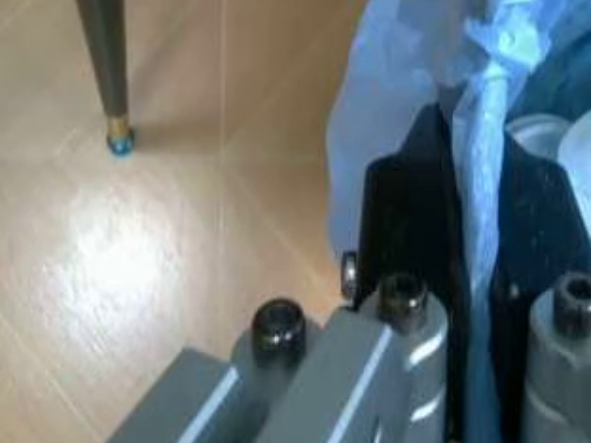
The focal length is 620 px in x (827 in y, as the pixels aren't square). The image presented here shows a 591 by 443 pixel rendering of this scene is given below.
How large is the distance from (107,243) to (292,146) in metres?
0.24

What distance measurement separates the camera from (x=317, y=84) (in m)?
0.85

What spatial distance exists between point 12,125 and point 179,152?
0.641 feet

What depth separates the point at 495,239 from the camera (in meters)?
0.09

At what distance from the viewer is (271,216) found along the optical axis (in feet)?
2.70

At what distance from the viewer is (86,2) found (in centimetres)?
54.0

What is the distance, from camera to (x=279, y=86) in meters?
0.84

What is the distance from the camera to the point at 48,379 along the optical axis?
30.87 inches

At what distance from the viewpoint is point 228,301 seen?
810mm

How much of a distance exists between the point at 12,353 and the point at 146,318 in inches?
5.79

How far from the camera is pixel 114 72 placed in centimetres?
63.7

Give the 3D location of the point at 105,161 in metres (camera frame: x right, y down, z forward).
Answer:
(-0.232, -0.058, 0.812)

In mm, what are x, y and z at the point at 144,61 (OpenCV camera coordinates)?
(-191, -158, 829)

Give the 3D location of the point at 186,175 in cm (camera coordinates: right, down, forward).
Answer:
(-13.4, -4.7, 82.0)

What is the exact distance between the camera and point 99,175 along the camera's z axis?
2.658 feet
